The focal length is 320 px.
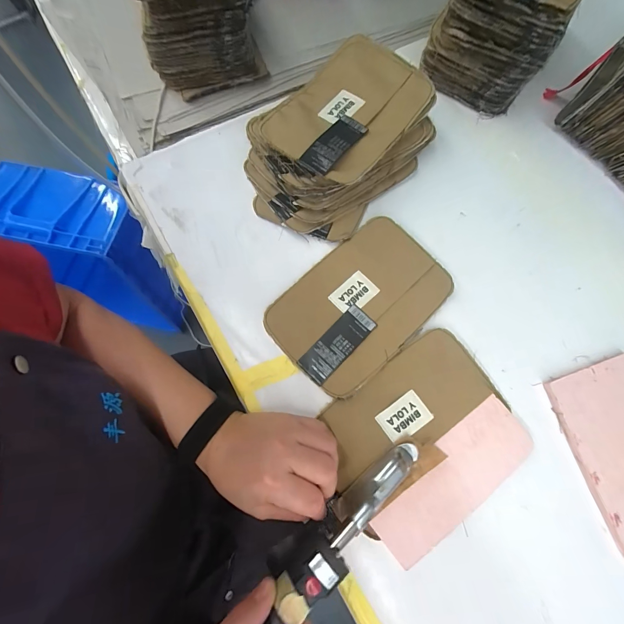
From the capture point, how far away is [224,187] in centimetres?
39.4

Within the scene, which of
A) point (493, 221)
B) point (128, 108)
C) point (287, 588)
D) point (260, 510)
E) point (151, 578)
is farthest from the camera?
point (128, 108)

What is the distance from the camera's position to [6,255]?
263 mm

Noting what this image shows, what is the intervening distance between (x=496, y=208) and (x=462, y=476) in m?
0.317

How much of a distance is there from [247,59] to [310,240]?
0.271 meters

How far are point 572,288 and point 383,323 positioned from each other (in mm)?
238

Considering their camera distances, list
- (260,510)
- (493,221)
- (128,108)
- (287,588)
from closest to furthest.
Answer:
(287,588)
(260,510)
(493,221)
(128,108)

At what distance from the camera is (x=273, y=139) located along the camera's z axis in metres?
0.359

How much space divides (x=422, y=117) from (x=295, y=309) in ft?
0.898

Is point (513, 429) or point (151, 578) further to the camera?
point (513, 429)

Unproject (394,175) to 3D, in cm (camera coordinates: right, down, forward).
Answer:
(10.2, -16.9, 40.0)

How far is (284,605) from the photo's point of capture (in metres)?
0.232

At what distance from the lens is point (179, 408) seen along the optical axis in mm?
305

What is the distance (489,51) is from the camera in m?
0.375

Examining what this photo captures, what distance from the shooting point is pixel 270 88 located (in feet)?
1.511

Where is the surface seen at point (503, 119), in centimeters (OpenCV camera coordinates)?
(26.2, -26.3, 44.2)

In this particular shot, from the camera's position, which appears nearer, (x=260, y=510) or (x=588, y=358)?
(x=260, y=510)

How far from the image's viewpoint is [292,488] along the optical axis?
0.256 meters

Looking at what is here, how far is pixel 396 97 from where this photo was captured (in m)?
0.379

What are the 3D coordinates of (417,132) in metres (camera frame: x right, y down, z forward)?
(0.126, -0.214, 0.386)

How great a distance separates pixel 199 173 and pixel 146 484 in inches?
13.33

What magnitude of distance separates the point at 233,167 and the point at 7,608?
402mm

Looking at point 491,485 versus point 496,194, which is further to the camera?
point 496,194
